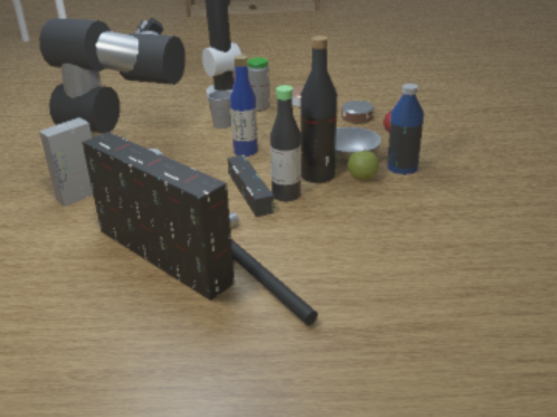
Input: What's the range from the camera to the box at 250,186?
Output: About 1103 mm
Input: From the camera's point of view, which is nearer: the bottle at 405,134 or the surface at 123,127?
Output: The bottle at 405,134
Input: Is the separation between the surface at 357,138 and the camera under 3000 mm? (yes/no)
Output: Yes
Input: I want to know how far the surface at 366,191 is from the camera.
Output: About 1162 mm
